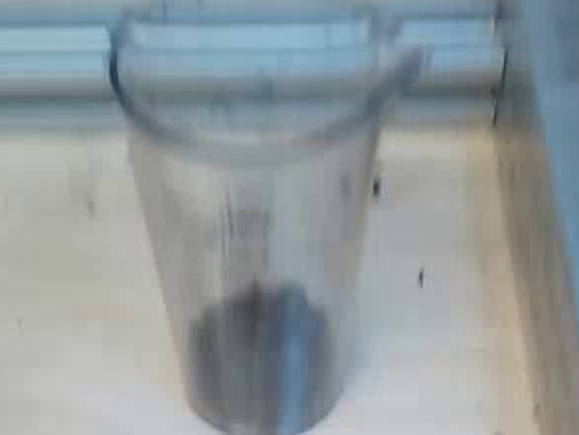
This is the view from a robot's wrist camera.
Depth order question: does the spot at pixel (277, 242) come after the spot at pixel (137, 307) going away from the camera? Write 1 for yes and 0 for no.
0

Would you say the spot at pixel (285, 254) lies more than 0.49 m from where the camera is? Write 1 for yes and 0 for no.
0

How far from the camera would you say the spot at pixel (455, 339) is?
0.307 m

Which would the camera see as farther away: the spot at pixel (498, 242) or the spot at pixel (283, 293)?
The spot at pixel (498, 242)

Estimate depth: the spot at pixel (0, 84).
0.338 m

